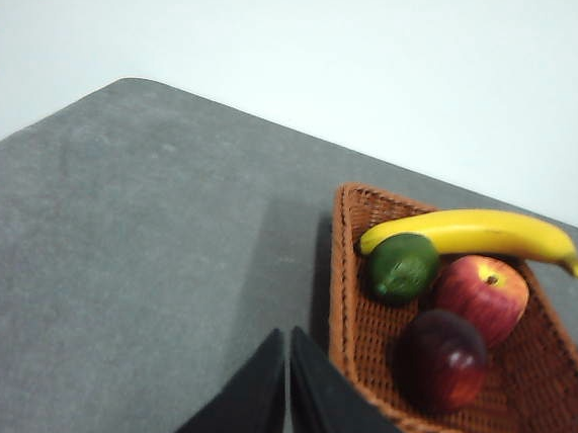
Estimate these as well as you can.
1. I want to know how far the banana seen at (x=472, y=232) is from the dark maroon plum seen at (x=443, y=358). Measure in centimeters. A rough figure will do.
approx 18 centimeters
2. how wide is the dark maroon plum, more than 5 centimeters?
yes
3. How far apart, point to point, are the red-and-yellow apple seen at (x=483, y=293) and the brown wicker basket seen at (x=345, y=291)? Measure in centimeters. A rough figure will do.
Straight line: 12 centimeters.
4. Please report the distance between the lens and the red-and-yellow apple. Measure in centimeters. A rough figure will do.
35 centimeters, roughly.
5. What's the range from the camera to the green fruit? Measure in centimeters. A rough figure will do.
Roughly 38 centimeters from the viewpoint.
